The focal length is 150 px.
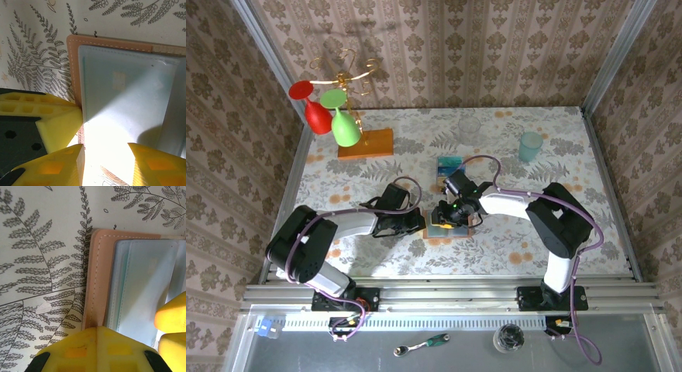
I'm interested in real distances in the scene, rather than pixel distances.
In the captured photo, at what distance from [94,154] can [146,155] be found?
0.243 feet

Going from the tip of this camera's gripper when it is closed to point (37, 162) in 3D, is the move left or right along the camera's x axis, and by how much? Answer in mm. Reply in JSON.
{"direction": "left", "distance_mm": 33}

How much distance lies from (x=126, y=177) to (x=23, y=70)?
0.496ft

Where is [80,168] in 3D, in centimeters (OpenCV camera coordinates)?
(-0.7, 3.9, 7.8)

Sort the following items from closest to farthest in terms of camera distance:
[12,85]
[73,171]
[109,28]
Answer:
1. [73,171]
2. [109,28]
3. [12,85]

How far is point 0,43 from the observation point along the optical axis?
187mm

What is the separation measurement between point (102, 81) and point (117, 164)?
0.07 metres

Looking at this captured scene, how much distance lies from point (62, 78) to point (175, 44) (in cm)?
9.3

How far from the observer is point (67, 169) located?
0.06 metres

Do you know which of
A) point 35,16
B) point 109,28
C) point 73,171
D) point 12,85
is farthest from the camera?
point 12,85

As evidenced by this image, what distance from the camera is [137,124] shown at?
3.36 inches

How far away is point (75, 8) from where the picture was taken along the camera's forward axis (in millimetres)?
97

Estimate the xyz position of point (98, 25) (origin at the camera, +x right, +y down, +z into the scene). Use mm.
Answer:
(4, -40, 90)

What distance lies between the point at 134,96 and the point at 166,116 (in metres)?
0.02

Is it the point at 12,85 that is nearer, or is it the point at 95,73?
the point at 95,73

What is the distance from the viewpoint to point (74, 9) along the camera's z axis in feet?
0.32

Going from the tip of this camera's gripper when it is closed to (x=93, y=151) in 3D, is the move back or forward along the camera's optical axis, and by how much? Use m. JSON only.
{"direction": "forward", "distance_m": 0.040}

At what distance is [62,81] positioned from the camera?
13.5cm

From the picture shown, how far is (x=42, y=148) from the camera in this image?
10.1cm

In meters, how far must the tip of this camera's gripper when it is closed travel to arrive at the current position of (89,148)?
0.05

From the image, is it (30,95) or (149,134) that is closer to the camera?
(149,134)

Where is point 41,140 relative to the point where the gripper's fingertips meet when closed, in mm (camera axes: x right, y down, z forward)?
(-41, -5, 6)

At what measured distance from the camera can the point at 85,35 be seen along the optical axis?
0.10 m

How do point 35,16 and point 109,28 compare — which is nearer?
point 109,28

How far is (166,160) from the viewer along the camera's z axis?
0.218ft

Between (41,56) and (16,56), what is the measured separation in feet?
0.17

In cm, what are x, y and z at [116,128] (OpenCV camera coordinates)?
(1.5, 2.4, 9.9)
